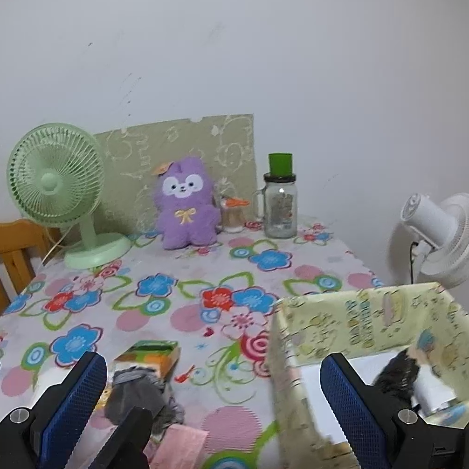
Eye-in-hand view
Question: the purple plush, width
Use inches. Leave out the unit.
Answer: 5.0

Question: Tell which is farther away: the purple plush or the green desk fan.
Answer: purple plush

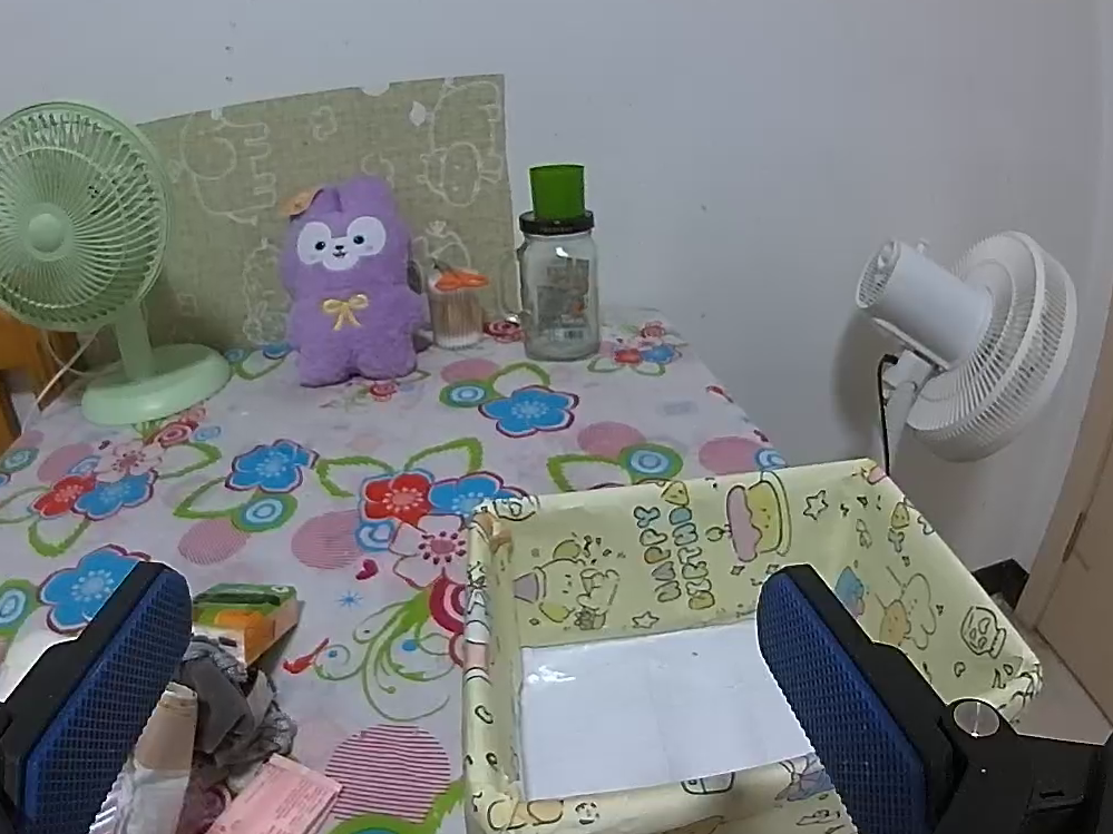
Question: the purple plush toy, width
Use inches. Leave out the unit.
Answer: 4.9

